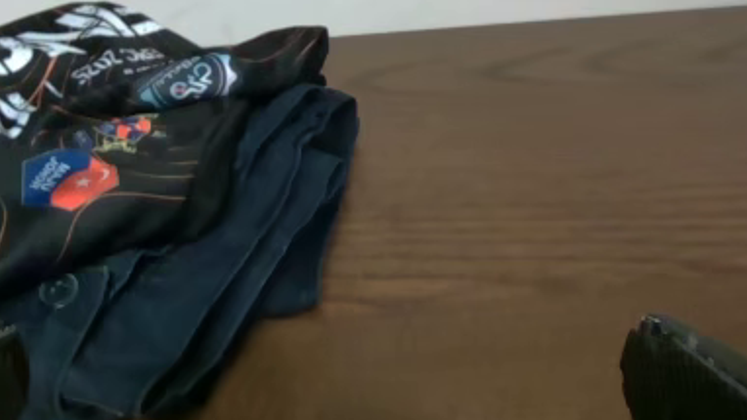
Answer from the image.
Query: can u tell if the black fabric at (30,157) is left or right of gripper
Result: left
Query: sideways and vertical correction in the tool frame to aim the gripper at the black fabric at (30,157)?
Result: 12.7 centimetres left, then 5.9 centimetres down
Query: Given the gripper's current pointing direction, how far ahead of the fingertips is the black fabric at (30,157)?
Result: 16.6 centimetres
